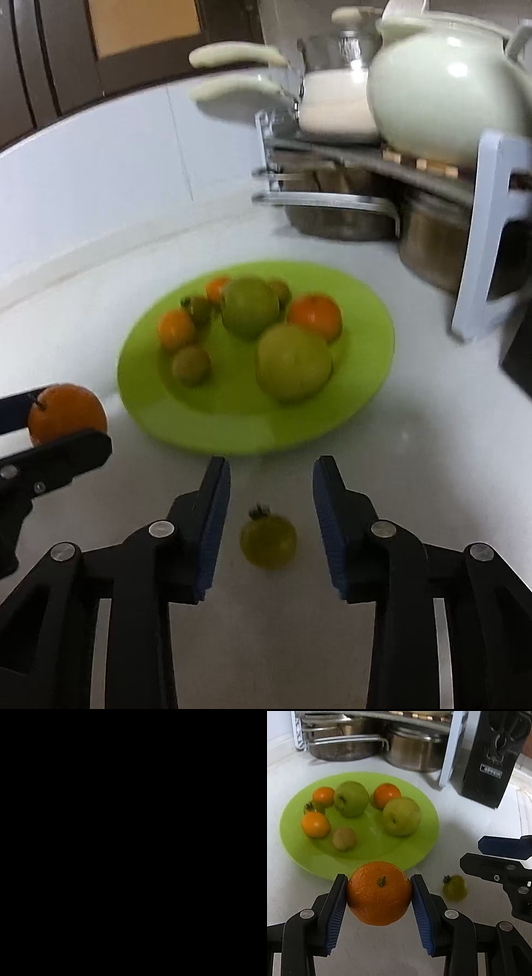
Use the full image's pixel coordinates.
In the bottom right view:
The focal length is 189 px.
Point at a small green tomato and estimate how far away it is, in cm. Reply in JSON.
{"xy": [311, 807], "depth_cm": 24.4}
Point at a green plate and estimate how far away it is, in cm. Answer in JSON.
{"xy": [421, 844], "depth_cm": 22.5}
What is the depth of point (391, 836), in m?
0.246
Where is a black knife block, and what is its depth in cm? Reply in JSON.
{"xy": [494, 752], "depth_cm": 25.9}
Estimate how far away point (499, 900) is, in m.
0.185
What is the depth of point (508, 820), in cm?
29.7
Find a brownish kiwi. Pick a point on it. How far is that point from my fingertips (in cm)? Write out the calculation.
Where the fingertips would meet: pixel (378, 880), depth ≈ 13.1 cm
Brownish kiwi: pixel (344, 838), depth ≈ 21.6 cm
Forward = object depth − fingertip depth = 21.6 − 13.1 = 8.5 cm
Right of the fingertips ≈ -4.0 cm
Down from the fingertips ≈ -2.6 cm
Total distance = √(forward² + right² + down²) = √(8.5² + (-4.0)² + (-2.6)²) = 9.7 cm
